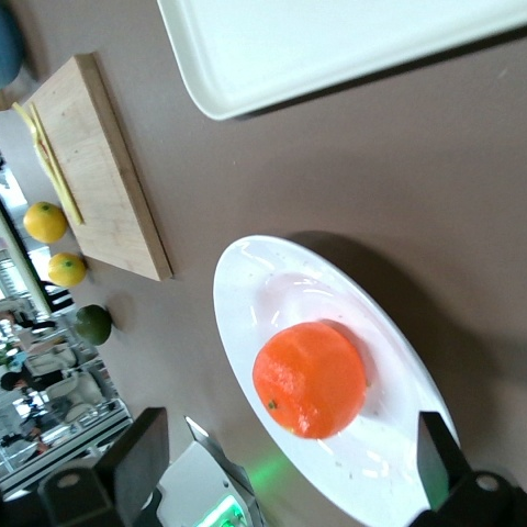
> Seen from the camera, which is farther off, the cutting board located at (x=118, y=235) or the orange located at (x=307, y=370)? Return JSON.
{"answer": "cutting board"}
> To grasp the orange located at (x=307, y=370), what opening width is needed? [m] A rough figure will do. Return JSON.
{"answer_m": 0.07}
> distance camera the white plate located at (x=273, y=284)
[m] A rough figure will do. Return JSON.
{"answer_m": 0.29}
